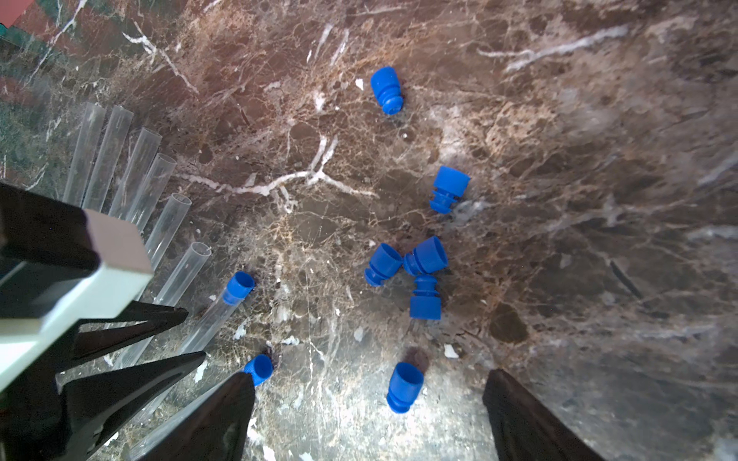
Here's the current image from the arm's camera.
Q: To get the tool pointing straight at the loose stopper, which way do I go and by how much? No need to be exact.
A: right: 1in, down: 1in
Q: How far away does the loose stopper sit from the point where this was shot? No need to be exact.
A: 5in
